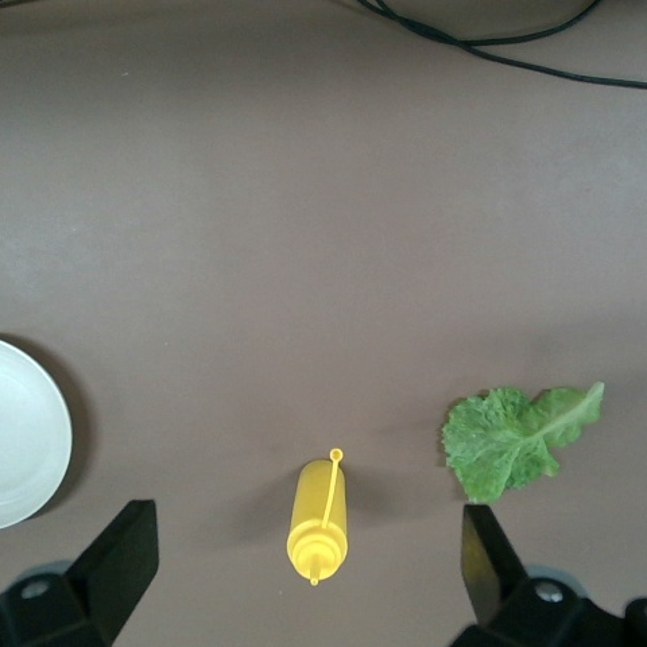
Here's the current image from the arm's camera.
- Which direction and how far sideways to align the fingertips with the leaf?
- right: 7.2 inches
- After a 8.5 inches push forward along its pointing axis, is the end effector still shy of the leaf?
- yes
